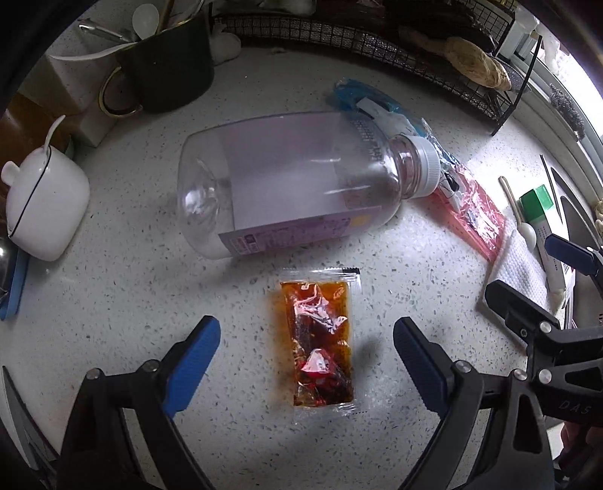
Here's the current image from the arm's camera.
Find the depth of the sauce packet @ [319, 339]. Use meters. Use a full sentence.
The depth of the sauce packet @ [319, 339] is 0.110 m.
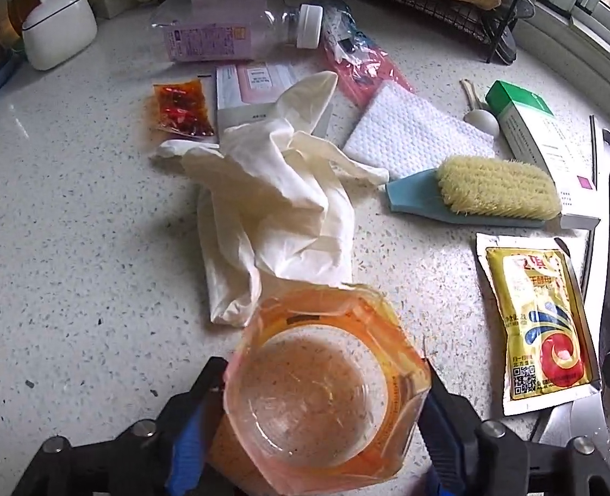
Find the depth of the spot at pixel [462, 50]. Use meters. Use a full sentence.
The depth of the spot at pixel [462, 50] is 0.287 m.
